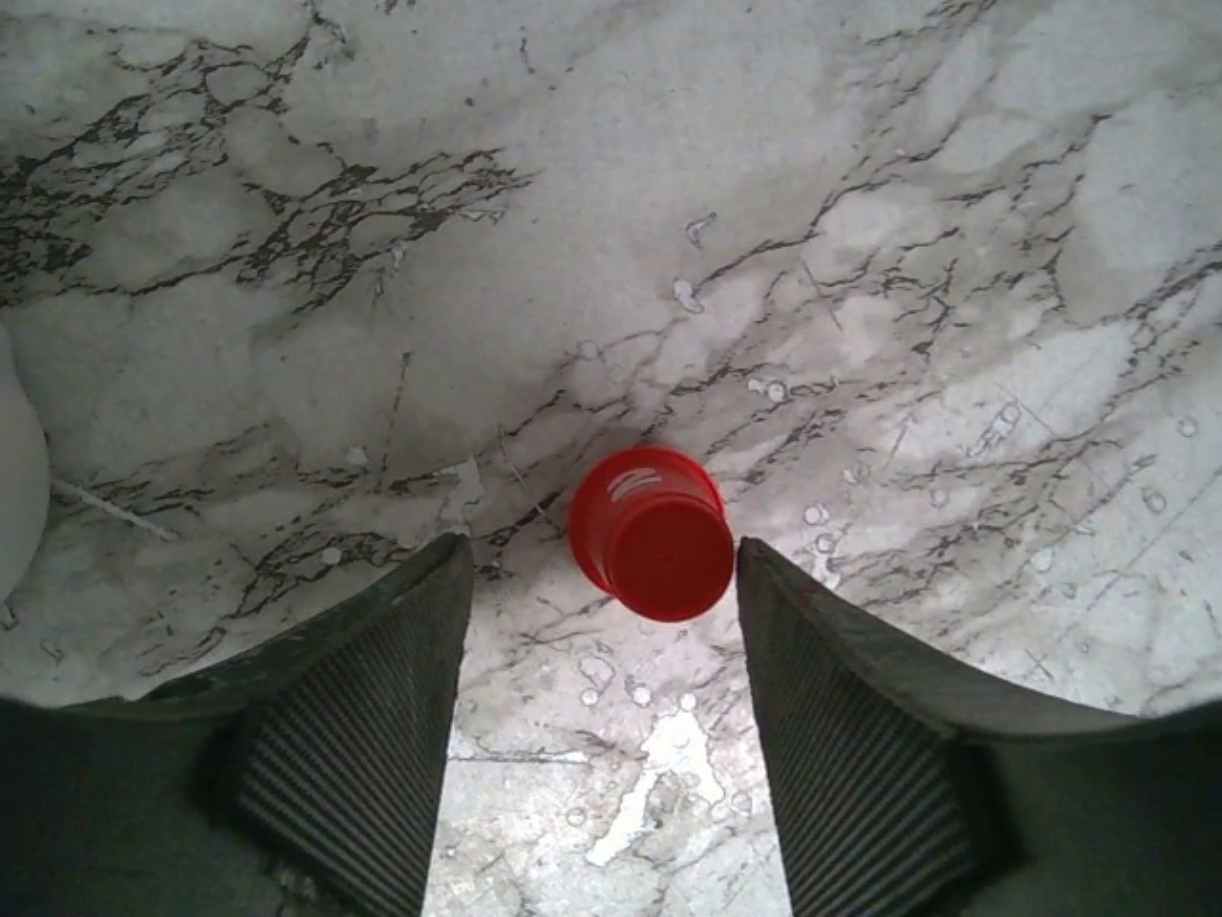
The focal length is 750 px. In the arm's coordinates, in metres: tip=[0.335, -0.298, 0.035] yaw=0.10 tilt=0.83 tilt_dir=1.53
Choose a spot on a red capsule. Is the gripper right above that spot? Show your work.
Red capsule: at (650, 533)
Spot straight below the gripper: (576, 547)
Gap right in the image ≈ 0.012 m
Gap up in the image ≈ 0.006 m
Image right, in the arm's axes = (cos(yaw), sin(yaw)) = (cos(0.10), sin(0.10)) = (0.995, 0.100)
Image up, in the arm's axes = (-sin(yaw), cos(yaw)) = (-0.100, 0.995)
Move = gap right × image right + gap up × image up = 0.012 × (0.995, 0.100) + 0.006 × (-0.100, 0.995) = (0.011, 0.007) m
New position = tip + move = (0.335, -0.298) + (0.011, 0.007) = (0.346, -0.291) m
Length of the move = √(0.011² + 0.007²) = 0.013 m
Lined up (within 0.02 m)? 0.013 < 0.02, so yes
